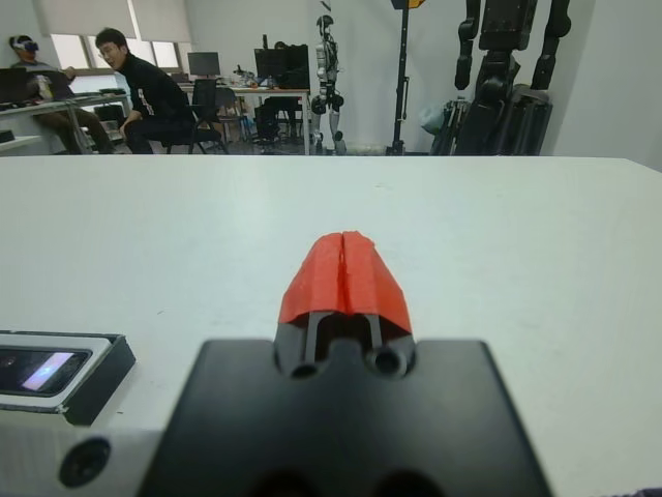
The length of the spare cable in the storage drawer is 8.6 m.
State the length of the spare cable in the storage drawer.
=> The spare cable in the storage drawer is 8.6 m long.
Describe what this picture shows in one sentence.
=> A gripper with red-covered fingertips is held over a mostly bare white table, with people seated at desks and robotic equipment in the room behind.
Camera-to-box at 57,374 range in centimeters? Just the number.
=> 14.3
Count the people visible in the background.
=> Two people
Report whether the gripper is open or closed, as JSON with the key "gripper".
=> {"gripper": "closed"}
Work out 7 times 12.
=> It's 84
